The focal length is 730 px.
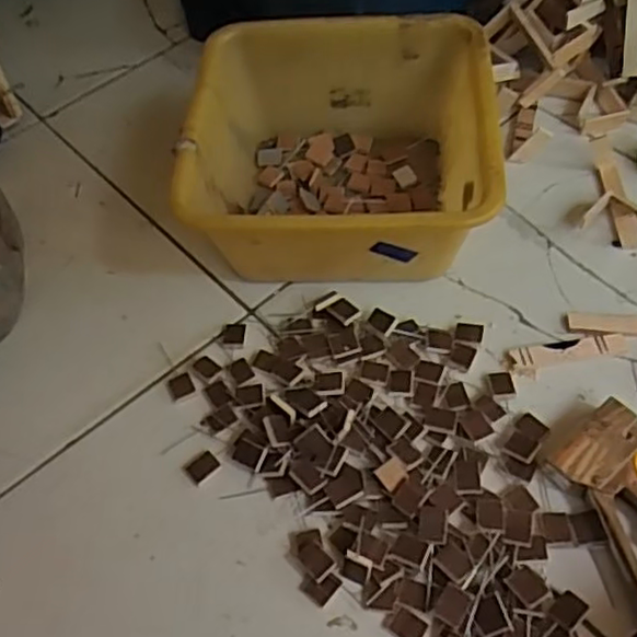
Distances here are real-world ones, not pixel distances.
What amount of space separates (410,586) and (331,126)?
0.475 m

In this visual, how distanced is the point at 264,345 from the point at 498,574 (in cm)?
26.7

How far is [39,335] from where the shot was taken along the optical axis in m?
0.659

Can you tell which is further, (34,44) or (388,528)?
(34,44)

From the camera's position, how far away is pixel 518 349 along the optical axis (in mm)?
611

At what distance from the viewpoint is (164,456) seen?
1.914 ft

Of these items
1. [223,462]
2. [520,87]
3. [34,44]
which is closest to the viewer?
[223,462]

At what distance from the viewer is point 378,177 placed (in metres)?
0.733

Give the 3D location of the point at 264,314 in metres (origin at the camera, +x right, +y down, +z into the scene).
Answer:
(-0.049, -0.003, 0.657)

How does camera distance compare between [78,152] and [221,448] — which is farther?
[78,152]

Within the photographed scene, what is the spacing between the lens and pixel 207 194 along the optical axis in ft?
2.067

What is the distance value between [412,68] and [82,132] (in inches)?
14.80

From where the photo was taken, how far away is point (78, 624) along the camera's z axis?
0.514 meters

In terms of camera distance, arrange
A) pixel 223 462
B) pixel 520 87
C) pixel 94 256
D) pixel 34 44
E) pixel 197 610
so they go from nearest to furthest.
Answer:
pixel 197 610, pixel 223 462, pixel 94 256, pixel 520 87, pixel 34 44

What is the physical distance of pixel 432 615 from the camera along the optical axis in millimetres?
496

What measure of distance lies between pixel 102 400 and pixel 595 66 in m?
0.627

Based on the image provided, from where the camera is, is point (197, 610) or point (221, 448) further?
point (221, 448)

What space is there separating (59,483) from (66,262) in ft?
0.746

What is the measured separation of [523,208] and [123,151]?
432 mm

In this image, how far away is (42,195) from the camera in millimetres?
766

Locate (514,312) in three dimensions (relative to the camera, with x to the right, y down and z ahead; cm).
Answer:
(17.4, -0.5, 64.4)

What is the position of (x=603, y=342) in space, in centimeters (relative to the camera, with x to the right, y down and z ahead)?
(24.1, 2.0, 61.2)

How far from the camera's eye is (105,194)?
76.3cm
